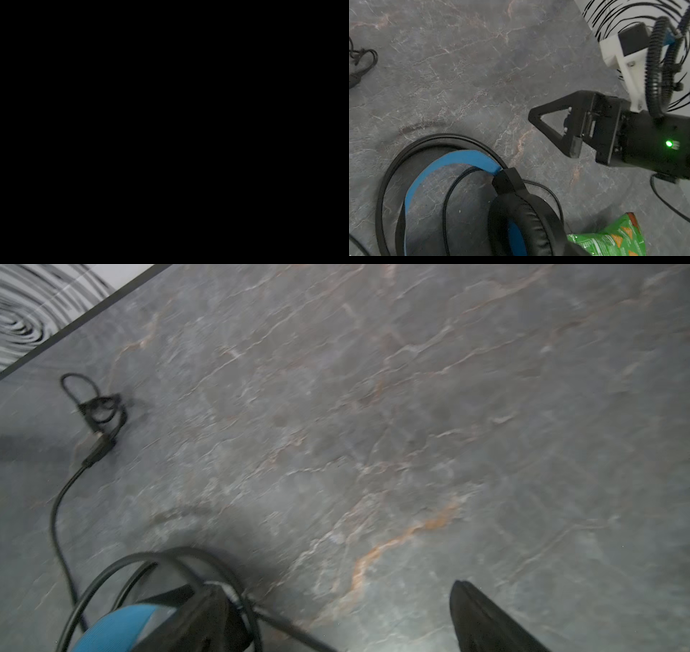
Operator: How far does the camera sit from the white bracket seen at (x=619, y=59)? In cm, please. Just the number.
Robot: 31.4
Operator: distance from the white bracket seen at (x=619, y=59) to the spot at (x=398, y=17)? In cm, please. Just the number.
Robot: 31.7
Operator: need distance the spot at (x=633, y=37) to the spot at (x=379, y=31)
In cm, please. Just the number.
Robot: 33.2
